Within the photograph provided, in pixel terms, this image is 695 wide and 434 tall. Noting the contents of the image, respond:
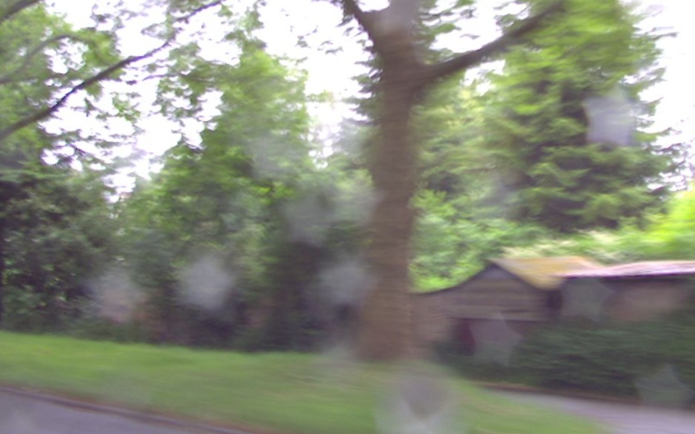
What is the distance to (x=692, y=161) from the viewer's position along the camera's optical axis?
108ft

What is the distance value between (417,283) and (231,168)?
16.1 metres

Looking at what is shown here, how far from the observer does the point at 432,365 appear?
1051 centimetres

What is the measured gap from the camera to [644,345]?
1341cm

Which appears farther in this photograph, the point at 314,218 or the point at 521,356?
the point at 314,218

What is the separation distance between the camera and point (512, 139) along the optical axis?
3085 centimetres

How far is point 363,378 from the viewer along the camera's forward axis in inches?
384

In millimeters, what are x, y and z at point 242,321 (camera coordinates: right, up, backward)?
(-2857, -2782, -21071)

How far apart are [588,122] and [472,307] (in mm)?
16196

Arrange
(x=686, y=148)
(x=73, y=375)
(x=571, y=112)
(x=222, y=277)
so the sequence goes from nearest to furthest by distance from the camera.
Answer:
(x=73, y=375)
(x=222, y=277)
(x=571, y=112)
(x=686, y=148)

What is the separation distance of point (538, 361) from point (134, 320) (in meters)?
14.3

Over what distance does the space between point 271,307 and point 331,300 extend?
359 centimetres

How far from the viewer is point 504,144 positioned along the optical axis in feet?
110

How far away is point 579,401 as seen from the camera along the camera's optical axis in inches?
533

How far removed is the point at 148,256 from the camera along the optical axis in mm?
26847

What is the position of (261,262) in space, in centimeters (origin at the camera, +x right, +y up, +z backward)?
(-218, -114, -1975)

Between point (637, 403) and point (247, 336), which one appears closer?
point (637, 403)

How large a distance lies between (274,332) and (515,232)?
42.7 ft

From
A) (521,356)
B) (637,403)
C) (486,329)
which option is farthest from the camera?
(486,329)

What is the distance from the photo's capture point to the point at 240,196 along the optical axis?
75.0ft

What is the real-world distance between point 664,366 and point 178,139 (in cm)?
1722

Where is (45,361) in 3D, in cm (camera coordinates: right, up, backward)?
(-473, -221, -1211)

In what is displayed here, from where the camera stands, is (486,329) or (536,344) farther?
(486,329)
